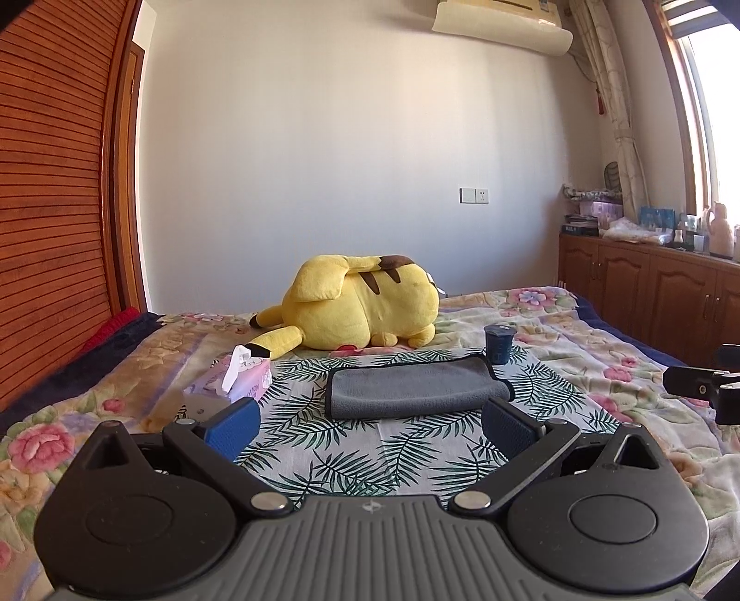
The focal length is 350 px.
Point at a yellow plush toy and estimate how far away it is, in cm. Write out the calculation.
Position in the image: (360, 301)
Endpoints: (340, 255), (347, 344)
Span in pixels = √((347 - 340)² + (344 - 255)²) = 89 px
Real span ≈ 21.7 cm
Distance = focal length × real span / span in pixels = 350 × 21.7 / 89 = 85.3 cm
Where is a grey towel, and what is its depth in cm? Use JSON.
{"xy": [458, 384], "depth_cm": 56.5}
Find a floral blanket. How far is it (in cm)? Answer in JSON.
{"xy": [607, 374], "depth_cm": 61.4}
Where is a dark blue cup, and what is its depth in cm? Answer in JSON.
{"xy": [499, 336], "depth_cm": 64.9}
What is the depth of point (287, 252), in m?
1.80
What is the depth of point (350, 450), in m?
0.42
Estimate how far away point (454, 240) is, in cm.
185.5
